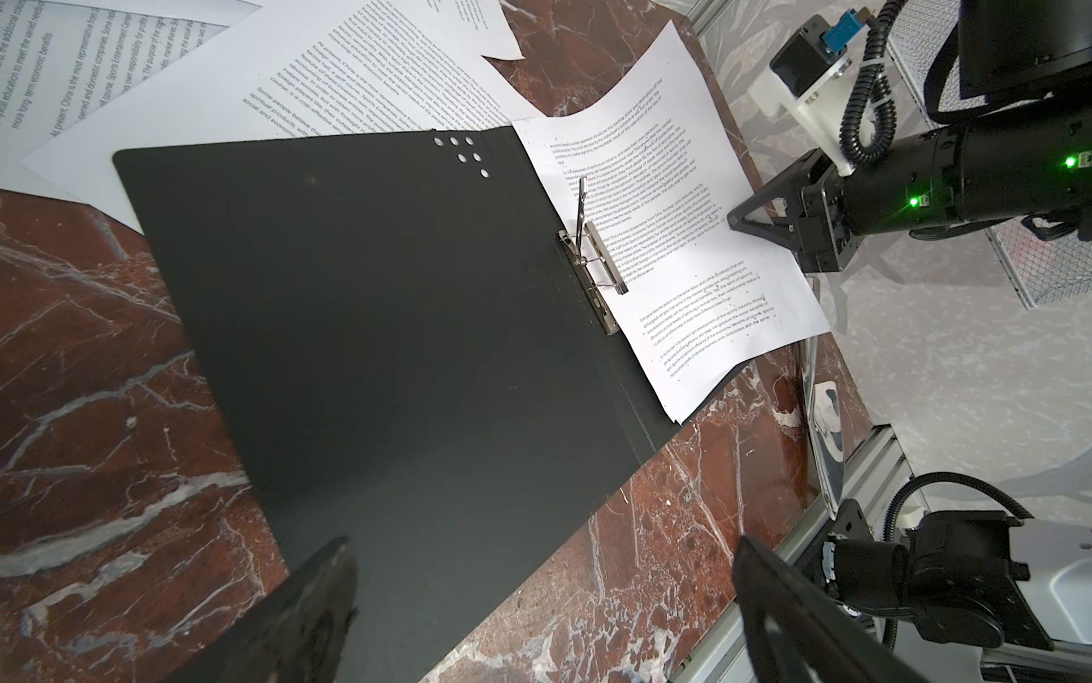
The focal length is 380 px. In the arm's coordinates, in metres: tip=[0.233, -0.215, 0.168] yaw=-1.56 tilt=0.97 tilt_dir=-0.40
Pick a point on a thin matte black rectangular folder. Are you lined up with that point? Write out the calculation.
Thin matte black rectangular folder: pixel (441, 416)
Where the gripper would land if lowered straight down: (402, 535)
Offset right in the picture ≈ 0.016 m
Offset up in the picture ≈ 0.065 m
Picture right, in the arm's axes = (cos(yaw), sin(yaw)) = (cos(-1.56), sin(-1.56)) = (0.011, -1.000)
Picture up, in the arm's axes = (-sin(yaw), cos(yaw)) = (1.000, 0.011)
Move = offset right × picture right + offset up × picture up = 0.016 × (0.011, -1.000) + 0.065 × (1.000, 0.011) = (0.065, -0.015) m
Target = tip + move = (0.233, -0.215) + (0.065, -0.015) = (0.298, -0.230) m
Length of the move = √(0.065² + (-0.015)²) = 0.067 m
Lined up (within 0.02 m)? 0.067 ≥ 0.02, so no
